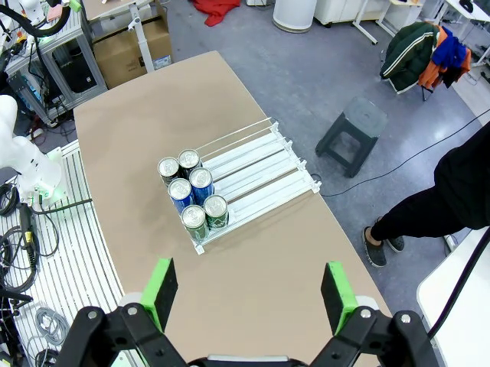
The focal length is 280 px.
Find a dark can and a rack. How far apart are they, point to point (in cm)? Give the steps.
Dark can: pixel (193, 214), depth ≈ 57.8 cm
Rack: pixel (259, 175), depth ≈ 77.3 cm
Difference across the image ≈ 17.7 cm
Depth difference = 77.3 − 57.8 = 19.5 cm
Total distance = √(difference across the image² + depth difference²) = √(17.7² + 19.5²) = 26.3 cm
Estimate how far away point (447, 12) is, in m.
2.613
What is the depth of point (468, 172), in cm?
69.5
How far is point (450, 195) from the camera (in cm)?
80.4
